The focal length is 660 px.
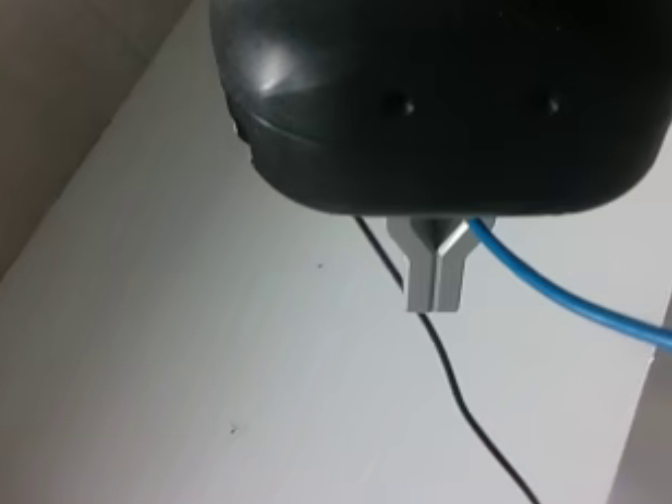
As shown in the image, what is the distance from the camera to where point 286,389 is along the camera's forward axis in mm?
1315

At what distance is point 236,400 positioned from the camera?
136.7cm

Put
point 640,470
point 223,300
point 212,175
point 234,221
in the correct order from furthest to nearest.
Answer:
point 212,175, point 234,221, point 223,300, point 640,470

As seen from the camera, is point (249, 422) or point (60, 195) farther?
point (60, 195)

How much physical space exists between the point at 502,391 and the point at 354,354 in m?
0.328

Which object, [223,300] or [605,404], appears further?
[223,300]

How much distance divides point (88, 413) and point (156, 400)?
0.212 m

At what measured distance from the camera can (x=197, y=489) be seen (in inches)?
50.94

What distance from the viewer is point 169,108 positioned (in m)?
2.206

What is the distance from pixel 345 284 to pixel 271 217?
0.350 metres

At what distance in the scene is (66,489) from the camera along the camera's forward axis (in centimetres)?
148.9

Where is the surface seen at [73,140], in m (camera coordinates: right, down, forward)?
(-0.867, -0.367, 2.283)

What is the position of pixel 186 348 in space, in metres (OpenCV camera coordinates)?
(-0.340, 0.220, 1.536)

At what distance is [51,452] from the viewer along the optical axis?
1582 mm

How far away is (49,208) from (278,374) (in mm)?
1284

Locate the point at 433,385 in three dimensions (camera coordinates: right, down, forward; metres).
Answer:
(0.170, 0.233, 1.144)

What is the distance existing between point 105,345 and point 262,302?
47.6cm

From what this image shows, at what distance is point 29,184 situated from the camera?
220.1 centimetres

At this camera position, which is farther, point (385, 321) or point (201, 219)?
point (201, 219)

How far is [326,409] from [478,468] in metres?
0.328

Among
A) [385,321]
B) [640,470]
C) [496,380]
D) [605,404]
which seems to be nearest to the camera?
[640,470]

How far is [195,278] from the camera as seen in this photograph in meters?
1.662

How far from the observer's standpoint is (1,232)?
2155mm
